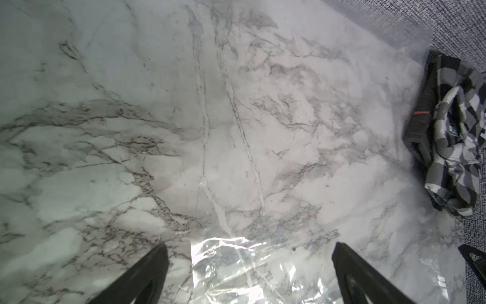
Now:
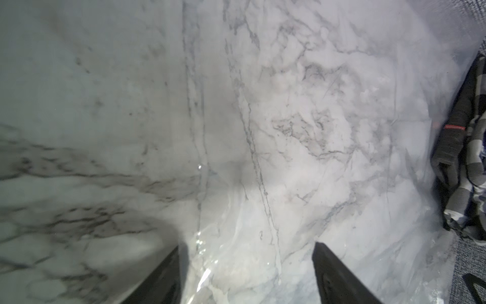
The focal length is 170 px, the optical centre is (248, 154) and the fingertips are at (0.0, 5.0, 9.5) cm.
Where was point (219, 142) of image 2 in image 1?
[215, 110]
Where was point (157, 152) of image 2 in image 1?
[180, 112]
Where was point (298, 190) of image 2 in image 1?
[272, 147]
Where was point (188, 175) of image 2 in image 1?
[197, 127]
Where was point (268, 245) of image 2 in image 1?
[252, 182]
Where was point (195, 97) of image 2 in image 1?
[200, 83]
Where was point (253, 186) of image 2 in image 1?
[238, 139]
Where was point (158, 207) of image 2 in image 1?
[180, 143]
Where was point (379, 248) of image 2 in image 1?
[357, 210]
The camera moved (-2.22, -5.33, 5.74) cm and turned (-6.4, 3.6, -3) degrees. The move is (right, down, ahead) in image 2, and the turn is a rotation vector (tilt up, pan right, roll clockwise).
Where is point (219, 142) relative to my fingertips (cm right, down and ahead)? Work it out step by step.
In image 1: (215, 110)
Lens distortion: small
Without the rotation = (215, 110) rotated by (6.4, -3.6, 3) degrees = (205, 86)
Disparity in y = 86 − 142 = -56 px
Pixels from centre = 86 − 154 = -68 px
Depth = (focal length × move down − pixels from centre × move ahead) / disparity = (170 × (-5.33) − (-68) × 5.74) / (-56) = (-906.1 − (-390.32)) / (-56) = -515.78 / (-56) = 9.2 cm
Right of the camera = (x − centre x) × depth / focal length = (219 − 248) × 9.2 / 170 = -1.6 cm
Down from the camera = (y − centre y) × depth / focal length = (142 − 154) × 9.2 / 170 = -0.6 cm
From the fingertips = (right, down, depth) − fingertips = (-1.6, -0.6, 9.2) − (0.0, 5.0, 9.5) = (-1.6, -5.6, -0.3) cm
Between the fingers? no
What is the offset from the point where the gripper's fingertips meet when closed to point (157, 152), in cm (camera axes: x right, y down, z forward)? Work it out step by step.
In image 1: (180, 112)
Lens distortion: small, but non-square pixels can throw off triangulation
Estimated depth ≈ 8.2 cm
Right of the camera = (x − centre x) × depth / focal length = (157 − 248) × 8.2 / 170 = -4.4 cm
Down from the camera = (y − centre y) × depth / focal length = (152 − 154) × 8.2 / 170 = -0.1 cm
From the fingertips = (right, down, depth) − fingertips = (-4.4, -0.1, 8.2) − (0.0, 5.0, 9.5) = (-4.4, -5.1, -1.3) cm
Between the fingers? no
